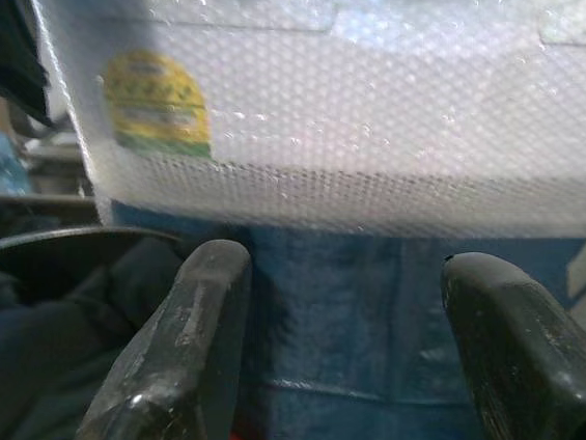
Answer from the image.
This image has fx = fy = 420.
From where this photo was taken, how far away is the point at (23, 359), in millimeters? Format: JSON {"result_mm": 228}
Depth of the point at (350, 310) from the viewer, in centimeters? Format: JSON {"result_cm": 42.0}
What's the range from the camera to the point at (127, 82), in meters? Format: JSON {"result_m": 0.309}
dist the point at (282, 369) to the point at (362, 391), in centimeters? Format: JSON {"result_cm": 9.2}
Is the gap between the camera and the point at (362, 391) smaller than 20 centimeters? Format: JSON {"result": false}
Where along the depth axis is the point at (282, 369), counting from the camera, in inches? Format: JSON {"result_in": 18.1}
